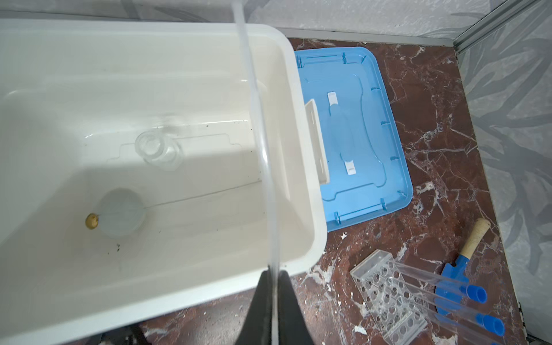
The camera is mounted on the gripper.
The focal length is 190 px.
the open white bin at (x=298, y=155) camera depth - 0.20 meters
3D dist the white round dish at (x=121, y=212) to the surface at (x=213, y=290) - 0.21 meters
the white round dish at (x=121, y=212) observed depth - 0.28 meters
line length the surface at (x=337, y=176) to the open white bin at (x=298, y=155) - 0.21 meters
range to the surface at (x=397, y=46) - 0.47 meters
